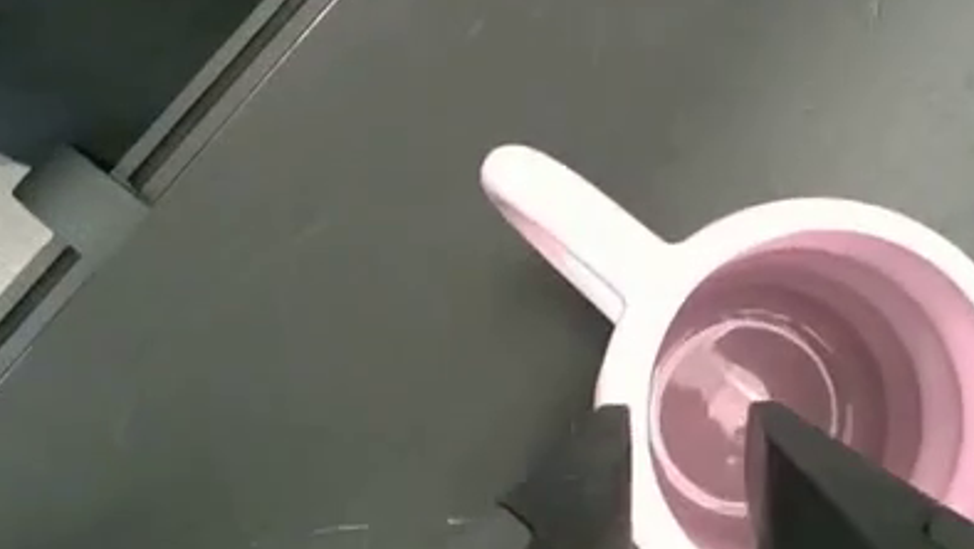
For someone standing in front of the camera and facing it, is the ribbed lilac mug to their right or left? left
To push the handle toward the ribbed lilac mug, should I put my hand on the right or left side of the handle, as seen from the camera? left
